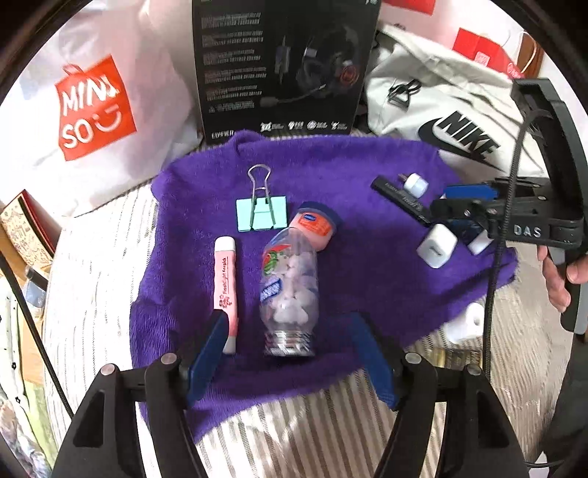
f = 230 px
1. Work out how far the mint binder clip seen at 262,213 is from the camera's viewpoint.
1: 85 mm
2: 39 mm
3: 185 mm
3
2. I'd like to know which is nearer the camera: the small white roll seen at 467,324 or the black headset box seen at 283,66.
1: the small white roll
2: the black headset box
1
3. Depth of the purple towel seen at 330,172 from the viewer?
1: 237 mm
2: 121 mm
1
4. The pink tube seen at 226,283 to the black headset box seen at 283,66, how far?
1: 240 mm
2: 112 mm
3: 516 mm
1
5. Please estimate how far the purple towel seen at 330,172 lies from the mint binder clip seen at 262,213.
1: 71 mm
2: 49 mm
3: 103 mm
3
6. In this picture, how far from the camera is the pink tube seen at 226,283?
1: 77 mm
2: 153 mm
2
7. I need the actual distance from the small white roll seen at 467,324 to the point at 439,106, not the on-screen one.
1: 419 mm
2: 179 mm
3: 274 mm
3
